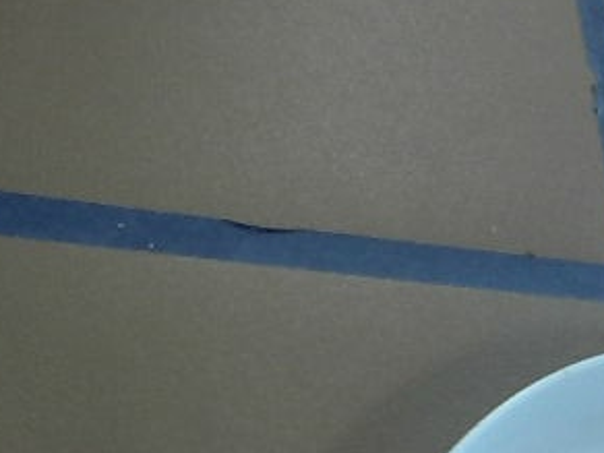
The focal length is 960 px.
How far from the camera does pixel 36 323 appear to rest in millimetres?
184

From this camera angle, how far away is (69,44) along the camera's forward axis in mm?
213

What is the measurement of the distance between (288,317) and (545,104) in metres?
0.095

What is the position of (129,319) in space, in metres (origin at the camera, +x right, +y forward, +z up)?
(-0.034, 0.190, -0.019)

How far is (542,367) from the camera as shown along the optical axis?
8.55 inches

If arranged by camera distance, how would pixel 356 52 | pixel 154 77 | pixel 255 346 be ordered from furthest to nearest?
pixel 356 52 → pixel 154 77 → pixel 255 346

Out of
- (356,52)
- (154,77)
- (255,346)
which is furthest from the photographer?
(356,52)

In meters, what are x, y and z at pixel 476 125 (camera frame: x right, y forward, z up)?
(0.043, 0.240, 0.025)

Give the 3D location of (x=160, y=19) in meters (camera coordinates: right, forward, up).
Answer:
(-0.033, 0.224, 0.047)

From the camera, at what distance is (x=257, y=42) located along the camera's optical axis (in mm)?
230

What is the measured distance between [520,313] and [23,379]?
11.2 cm

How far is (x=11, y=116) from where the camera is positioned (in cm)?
20.1

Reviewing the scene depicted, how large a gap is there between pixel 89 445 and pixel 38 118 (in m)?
0.071

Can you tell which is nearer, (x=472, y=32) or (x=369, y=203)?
(x=369, y=203)

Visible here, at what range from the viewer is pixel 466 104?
242mm

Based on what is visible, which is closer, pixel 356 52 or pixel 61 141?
pixel 61 141

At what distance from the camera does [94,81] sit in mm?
211

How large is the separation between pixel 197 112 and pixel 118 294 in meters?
0.048

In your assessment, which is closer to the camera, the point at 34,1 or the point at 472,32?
the point at 34,1

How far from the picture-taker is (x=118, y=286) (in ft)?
0.631

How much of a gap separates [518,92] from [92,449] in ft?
0.462

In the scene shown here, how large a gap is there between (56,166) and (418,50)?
0.317 feet

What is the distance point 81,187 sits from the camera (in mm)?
199
